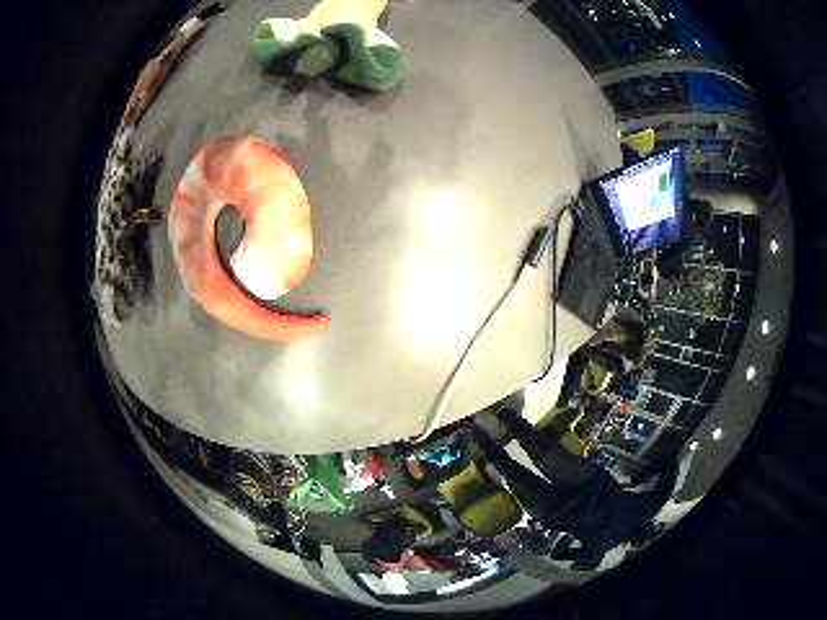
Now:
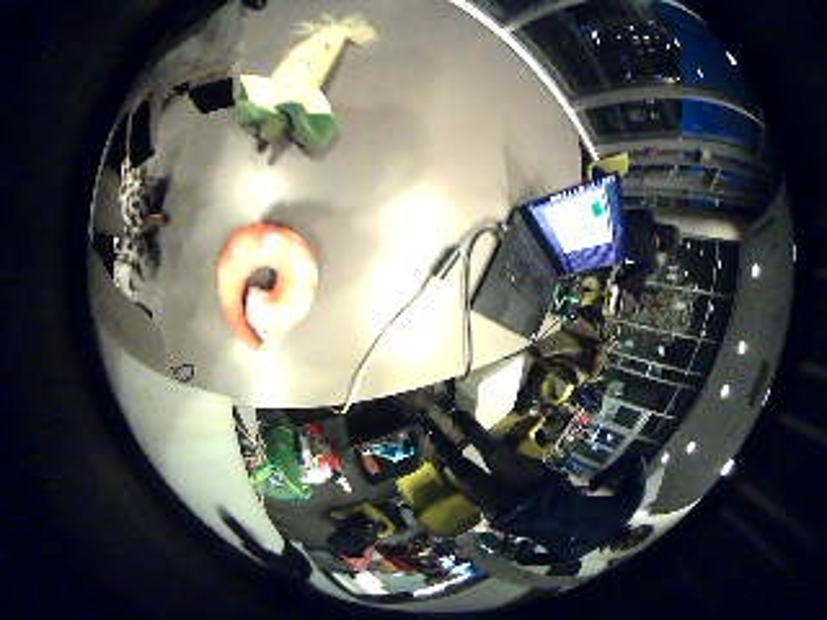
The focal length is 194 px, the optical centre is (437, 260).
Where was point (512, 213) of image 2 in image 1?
[583, 189]
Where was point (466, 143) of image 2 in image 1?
[535, 109]
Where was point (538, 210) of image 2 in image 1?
[609, 185]
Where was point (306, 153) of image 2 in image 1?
[360, 103]
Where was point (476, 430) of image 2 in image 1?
[525, 428]
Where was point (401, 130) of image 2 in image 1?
[473, 87]
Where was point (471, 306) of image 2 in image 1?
[557, 296]
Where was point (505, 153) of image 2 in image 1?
[567, 124]
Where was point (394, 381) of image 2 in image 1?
[477, 395]
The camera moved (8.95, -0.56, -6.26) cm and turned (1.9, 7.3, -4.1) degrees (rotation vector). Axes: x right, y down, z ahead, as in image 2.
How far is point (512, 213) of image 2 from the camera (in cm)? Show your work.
In image 1: (583, 189)
Lens distortion: too large to triangulate
Depth by eye ≈ 42.3 cm
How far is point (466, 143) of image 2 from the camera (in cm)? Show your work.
In image 1: (535, 109)
Lens distortion: too large to triangulate
Depth by eye ≈ 33.4 cm
